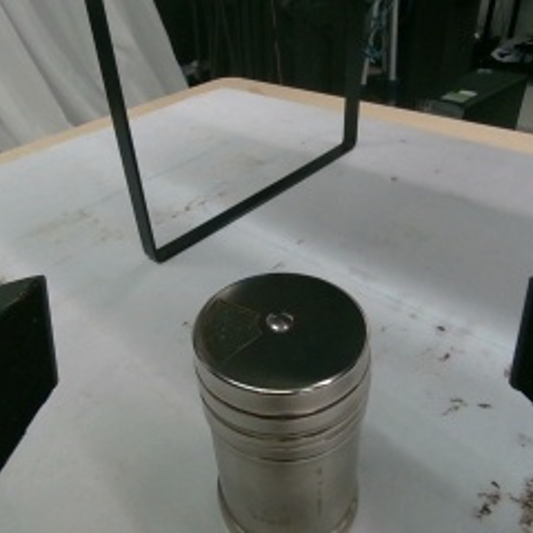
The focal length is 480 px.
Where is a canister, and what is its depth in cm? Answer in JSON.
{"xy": [283, 405], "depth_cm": 9.7}
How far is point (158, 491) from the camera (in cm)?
16.3
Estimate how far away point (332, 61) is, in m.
1.969
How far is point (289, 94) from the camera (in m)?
0.572
